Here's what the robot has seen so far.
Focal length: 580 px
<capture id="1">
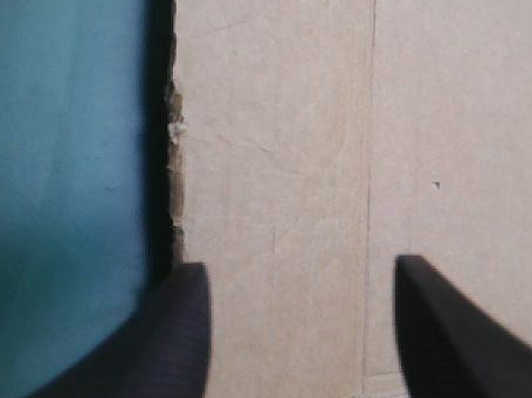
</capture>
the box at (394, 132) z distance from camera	26.5 centimeters
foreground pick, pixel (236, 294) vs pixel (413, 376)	pixel (413, 376)
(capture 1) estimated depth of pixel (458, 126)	28.7 centimeters
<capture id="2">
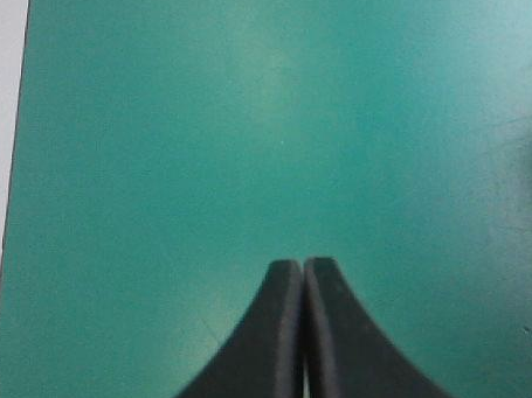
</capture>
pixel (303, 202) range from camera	36.1 centimeters
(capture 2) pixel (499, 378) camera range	29.9 centimeters
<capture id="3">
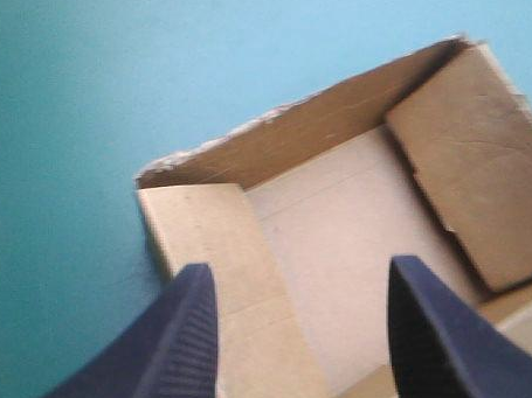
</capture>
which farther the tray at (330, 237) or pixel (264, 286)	the tray at (330, 237)
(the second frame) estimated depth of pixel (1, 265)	45.5 centimeters
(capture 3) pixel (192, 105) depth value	52.8 centimeters
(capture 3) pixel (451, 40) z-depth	42.3 centimeters
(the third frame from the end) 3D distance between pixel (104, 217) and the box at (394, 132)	13.6 centimeters
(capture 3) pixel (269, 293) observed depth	42.3 centimeters
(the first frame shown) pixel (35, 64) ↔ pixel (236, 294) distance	10.7 centimeters
